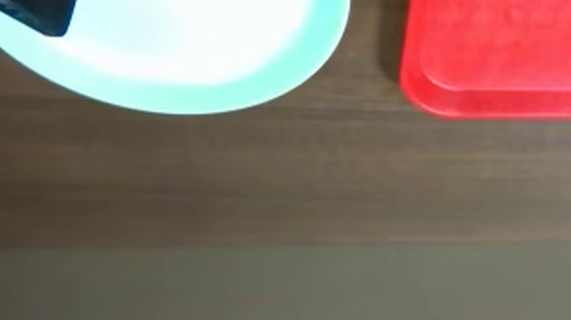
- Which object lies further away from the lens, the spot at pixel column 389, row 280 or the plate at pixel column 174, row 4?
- the spot at pixel column 389, row 280
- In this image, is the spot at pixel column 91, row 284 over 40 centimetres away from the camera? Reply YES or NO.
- YES
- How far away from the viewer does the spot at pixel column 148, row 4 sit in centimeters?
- about 34.9 centimetres
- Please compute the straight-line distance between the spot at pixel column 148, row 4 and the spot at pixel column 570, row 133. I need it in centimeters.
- about 31.0 centimetres
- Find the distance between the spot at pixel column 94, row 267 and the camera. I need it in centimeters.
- about 61.9 centimetres
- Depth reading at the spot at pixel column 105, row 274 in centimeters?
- about 61.4 centimetres
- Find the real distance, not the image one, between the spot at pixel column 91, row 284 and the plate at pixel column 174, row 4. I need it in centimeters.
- about 35.9 centimetres
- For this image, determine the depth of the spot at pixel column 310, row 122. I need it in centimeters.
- about 43.9 centimetres
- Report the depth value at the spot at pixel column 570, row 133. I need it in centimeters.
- about 43.8 centimetres
